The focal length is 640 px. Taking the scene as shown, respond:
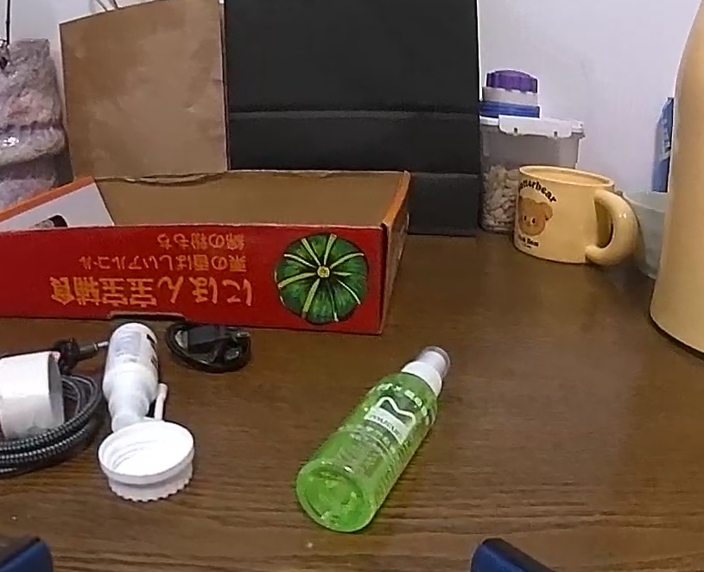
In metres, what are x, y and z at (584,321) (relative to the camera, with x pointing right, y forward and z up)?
(0.169, 0.447, -0.021)

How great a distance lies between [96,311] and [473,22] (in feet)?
1.471

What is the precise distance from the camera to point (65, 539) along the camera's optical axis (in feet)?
0.721

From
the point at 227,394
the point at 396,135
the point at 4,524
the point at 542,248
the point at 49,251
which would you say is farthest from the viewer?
the point at 396,135

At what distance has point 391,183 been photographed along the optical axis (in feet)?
1.980

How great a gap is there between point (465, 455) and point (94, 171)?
60.5cm

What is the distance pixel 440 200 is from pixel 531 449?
40.3 centimetres

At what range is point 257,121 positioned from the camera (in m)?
0.646

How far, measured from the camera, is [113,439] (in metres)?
0.260

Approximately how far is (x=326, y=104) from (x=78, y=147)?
1.034ft

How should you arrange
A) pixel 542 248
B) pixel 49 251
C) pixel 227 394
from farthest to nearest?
1. pixel 542 248
2. pixel 49 251
3. pixel 227 394

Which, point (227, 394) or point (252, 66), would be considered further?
point (252, 66)

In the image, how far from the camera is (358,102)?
0.635m

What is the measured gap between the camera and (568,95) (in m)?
0.731

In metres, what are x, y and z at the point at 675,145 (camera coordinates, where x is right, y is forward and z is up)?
(0.233, 0.415, 0.108)

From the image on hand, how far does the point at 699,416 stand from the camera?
32.1 cm

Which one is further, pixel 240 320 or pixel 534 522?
pixel 240 320

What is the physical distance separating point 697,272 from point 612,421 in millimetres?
148

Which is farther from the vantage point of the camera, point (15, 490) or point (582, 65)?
point (582, 65)

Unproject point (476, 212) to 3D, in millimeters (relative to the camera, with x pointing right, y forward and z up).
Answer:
(130, 660, 78)

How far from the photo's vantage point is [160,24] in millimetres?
667

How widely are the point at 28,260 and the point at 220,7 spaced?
398mm

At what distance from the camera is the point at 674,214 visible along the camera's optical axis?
41.8 centimetres
